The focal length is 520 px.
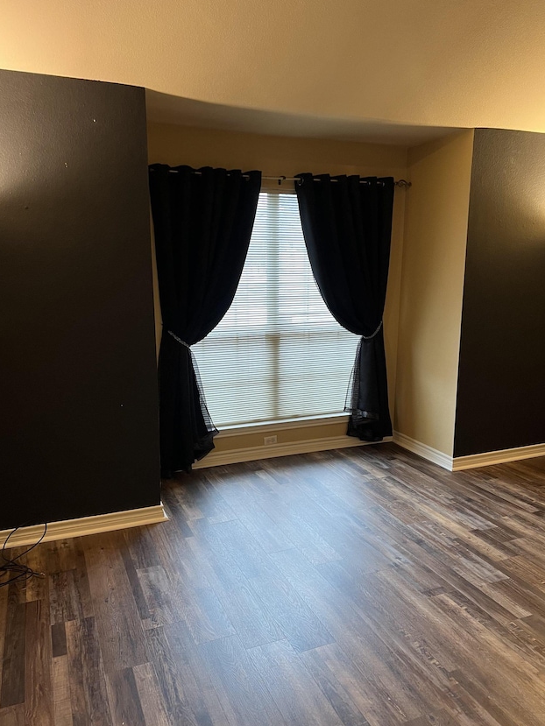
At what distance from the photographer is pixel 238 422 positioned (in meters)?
4.04

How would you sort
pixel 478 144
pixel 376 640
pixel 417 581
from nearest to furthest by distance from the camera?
1. pixel 376 640
2. pixel 417 581
3. pixel 478 144

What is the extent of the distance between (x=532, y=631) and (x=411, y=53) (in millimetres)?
3021

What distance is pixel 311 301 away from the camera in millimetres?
4110

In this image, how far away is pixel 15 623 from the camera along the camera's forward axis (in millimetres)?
2167

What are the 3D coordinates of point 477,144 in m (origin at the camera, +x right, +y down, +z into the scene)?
(1.40, -1.49, 3.52)

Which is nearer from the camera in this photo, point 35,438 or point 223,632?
point 223,632

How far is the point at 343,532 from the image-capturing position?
9.60 ft

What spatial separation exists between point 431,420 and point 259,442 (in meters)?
1.37

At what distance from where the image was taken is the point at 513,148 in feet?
11.9

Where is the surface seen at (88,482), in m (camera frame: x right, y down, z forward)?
(-1.04, 0.68, 2.90)

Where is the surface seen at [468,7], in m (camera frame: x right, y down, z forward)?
(1.07, -1.94, 2.83)

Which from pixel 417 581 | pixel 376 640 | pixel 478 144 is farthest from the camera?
pixel 478 144

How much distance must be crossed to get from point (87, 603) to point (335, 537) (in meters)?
1.32

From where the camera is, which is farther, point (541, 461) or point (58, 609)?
point (541, 461)

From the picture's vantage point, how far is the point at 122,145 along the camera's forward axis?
274 cm

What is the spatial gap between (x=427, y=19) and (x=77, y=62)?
1.87 meters

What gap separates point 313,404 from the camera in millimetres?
4259

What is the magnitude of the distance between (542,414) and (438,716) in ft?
9.84

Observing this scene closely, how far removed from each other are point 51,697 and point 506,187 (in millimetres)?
3904

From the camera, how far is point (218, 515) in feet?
10.3

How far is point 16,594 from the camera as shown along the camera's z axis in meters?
2.36

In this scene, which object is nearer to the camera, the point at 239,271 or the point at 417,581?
the point at 417,581
